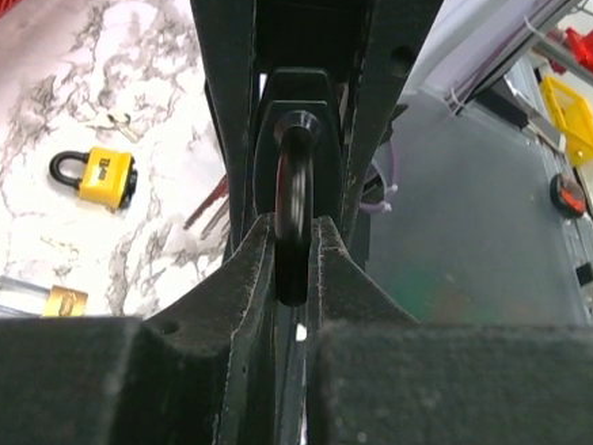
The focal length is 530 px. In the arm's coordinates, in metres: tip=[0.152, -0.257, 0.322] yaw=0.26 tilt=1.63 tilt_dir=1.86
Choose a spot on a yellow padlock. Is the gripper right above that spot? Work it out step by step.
Yellow padlock: at (109, 179)
Where the gripper would land: (297, 226)
Error right in the picture ≈ -0.040 m
Error up in the picture ≈ 0.208 m
Picture right, in the arm's axes = (cos(yaw), sin(yaw)) = (cos(0.26), sin(0.26)) = (0.966, 0.257)
Picture up, in the arm's axes = (-sin(yaw), cos(yaw)) = (-0.257, 0.966)
Move = error right * picture right + error up * picture up = -0.040 * (0.966, 0.257) + 0.208 * (-0.257, 0.966) = (-0.092, 0.191) m
Target = tip + move = (0.152, -0.257) + (-0.092, 0.191) = (0.060, -0.066) m
Distance to move = sqrt((-0.092)^2 + 0.191^2) = 0.212 m
Lined up (within 0.02 m)? 0.212 >= 0.02, so no
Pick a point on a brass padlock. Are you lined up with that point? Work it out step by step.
Brass padlock: at (64, 301)
Where the gripper would land: (297, 226)
Error right in the picture ≈ -0.039 m
Error up in the picture ≈ 0.106 m (as if seen from straight overhead; perspective puts the point's pixel below the landing spot)
Picture right, in the arm's axes = (cos(yaw), sin(yaw)) = (cos(0.26), sin(0.26)) = (0.966, 0.257)
Picture up, in the arm's axes = (-sin(yaw), cos(yaw)) = (-0.257, 0.966)
Move = error right * picture right + error up * picture up = -0.039 * (0.966, 0.257) + 0.106 * (-0.257, 0.966) = (-0.065, 0.092) m
Target = tip + move = (0.152, -0.257) + (-0.065, 0.092) = (0.087, -0.165) m
Distance to move = sqrt((-0.065)^2 + 0.092^2) = 0.113 m
Lined up (within 0.02 m)? 0.113 >= 0.02, so no
